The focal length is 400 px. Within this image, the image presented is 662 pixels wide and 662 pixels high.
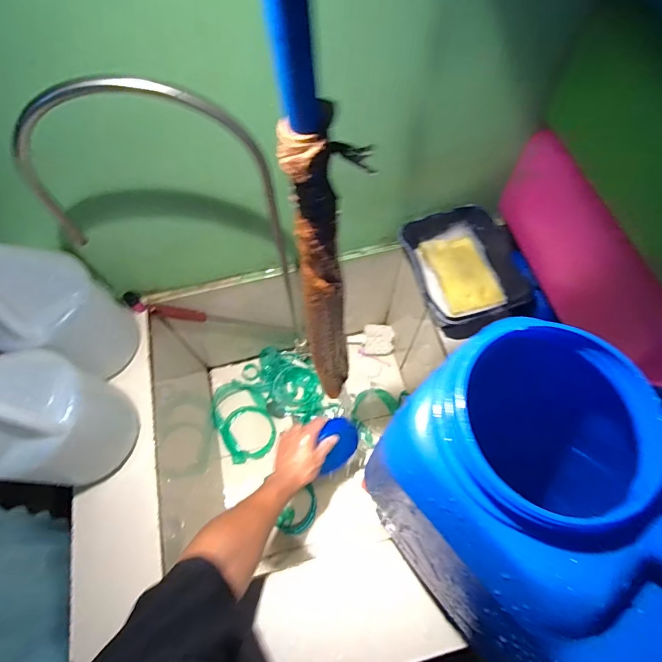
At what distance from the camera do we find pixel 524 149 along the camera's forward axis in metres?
0.59

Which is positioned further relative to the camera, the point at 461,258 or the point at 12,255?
the point at 461,258

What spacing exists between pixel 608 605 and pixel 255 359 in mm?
919

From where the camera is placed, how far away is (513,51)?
45.6cm

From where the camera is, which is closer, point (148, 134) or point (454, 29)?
point (454, 29)

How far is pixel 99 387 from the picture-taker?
60.7cm

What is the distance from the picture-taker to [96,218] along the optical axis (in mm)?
541

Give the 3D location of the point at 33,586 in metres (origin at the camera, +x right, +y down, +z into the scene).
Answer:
(-0.380, 0.327, 0.510)

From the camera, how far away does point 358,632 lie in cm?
54.2

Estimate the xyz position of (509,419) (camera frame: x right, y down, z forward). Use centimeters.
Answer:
(16.8, 8.3, 37.5)

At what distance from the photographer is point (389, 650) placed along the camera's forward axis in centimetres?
52.7

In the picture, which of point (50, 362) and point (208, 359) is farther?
point (208, 359)

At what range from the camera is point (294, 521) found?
0.90 m

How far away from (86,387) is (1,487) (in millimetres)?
154

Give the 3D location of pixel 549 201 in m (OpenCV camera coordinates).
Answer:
(0.316, -0.187, 0.577)

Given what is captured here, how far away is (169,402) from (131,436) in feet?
1.15

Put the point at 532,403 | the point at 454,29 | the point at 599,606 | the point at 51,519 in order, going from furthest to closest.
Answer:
the point at 51,519
the point at 454,29
the point at 532,403
the point at 599,606

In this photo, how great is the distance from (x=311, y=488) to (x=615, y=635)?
0.76 m

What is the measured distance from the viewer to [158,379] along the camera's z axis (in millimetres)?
927

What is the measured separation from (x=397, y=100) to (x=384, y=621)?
684mm

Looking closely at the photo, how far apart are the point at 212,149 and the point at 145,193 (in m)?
0.12

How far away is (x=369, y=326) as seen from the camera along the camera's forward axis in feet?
3.37

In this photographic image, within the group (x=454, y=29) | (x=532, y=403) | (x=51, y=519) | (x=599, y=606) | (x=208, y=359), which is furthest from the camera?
(x=208, y=359)
